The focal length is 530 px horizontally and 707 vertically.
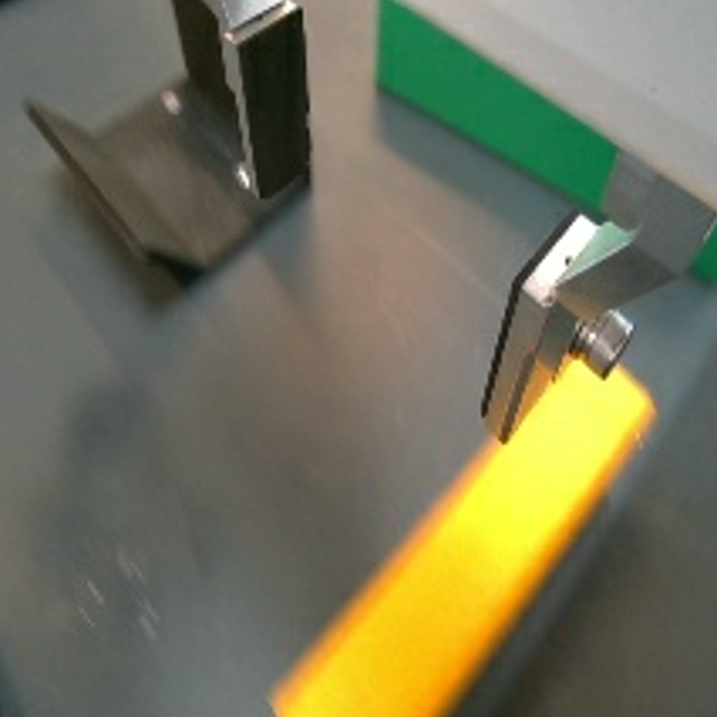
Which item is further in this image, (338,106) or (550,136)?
(338,106)

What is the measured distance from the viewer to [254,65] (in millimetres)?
157

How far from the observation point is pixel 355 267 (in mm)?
285

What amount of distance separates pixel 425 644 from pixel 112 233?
0.244m

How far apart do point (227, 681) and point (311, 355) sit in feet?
0.381

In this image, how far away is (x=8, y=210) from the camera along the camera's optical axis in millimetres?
304

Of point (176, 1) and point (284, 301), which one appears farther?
point (176, 1)

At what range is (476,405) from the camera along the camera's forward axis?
9.69 inches

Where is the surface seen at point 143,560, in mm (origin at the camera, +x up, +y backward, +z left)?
(-62, -212, 88)

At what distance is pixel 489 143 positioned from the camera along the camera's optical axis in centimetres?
32.7

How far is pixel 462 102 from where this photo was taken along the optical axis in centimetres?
32.4

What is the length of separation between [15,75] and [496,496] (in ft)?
1.268

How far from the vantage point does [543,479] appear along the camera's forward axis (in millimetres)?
175

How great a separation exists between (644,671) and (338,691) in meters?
0.095

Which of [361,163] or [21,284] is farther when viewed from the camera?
[361,163]

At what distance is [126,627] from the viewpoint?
201 mm

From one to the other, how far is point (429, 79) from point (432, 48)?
15 millimetres

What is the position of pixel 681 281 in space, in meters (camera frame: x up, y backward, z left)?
(0.031, -0.282, -0.174)

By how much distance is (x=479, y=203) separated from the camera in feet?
1.010

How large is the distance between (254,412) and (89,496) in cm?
7.5

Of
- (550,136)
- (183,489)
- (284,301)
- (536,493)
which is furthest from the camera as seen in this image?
(550,136)

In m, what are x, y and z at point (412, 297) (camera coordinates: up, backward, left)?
(0.024, -0.276, -0.028)

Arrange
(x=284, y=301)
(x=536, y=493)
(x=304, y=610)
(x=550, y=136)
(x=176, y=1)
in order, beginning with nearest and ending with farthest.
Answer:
(x=536, y=493) < (x=304, y=610) < (x=284, y=301) < (x=550, y=136) < (x=176, y=1)
